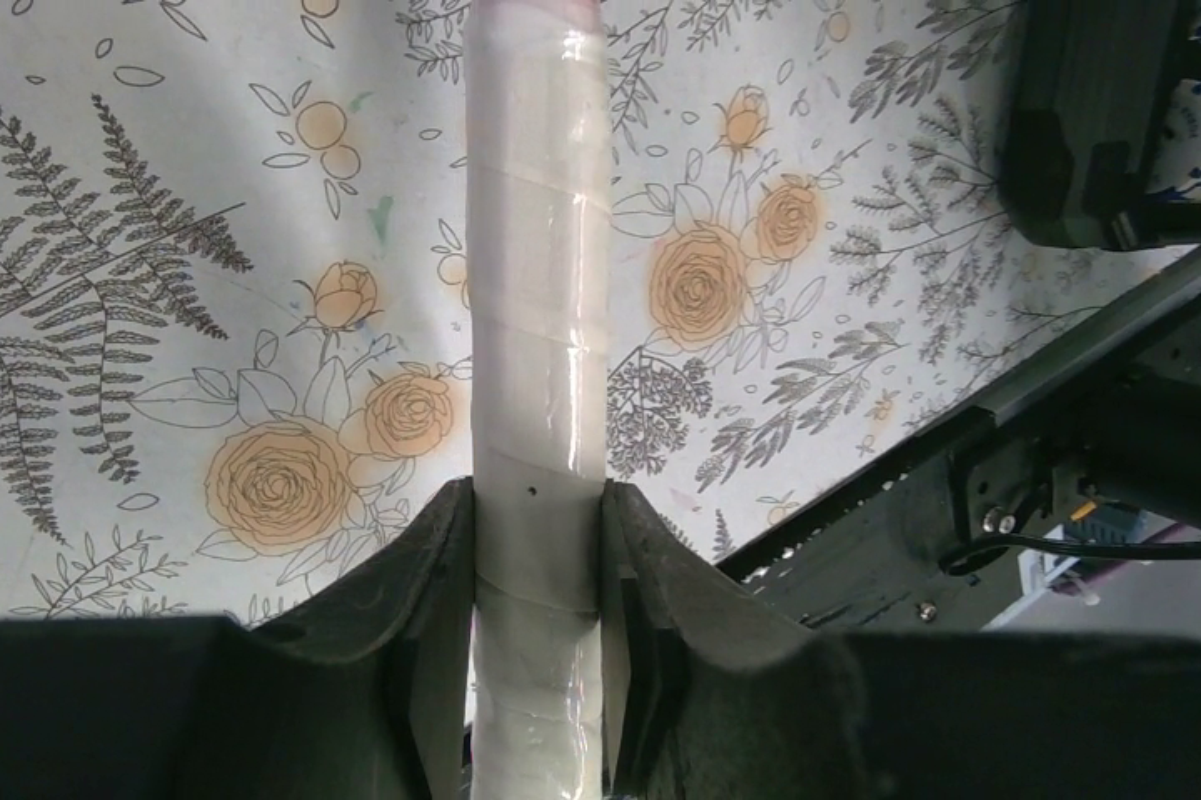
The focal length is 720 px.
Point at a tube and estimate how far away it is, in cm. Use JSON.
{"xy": [536, 87], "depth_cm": 11.6}
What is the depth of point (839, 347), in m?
0.279
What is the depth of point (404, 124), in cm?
19.1
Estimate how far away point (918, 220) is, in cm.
27.7
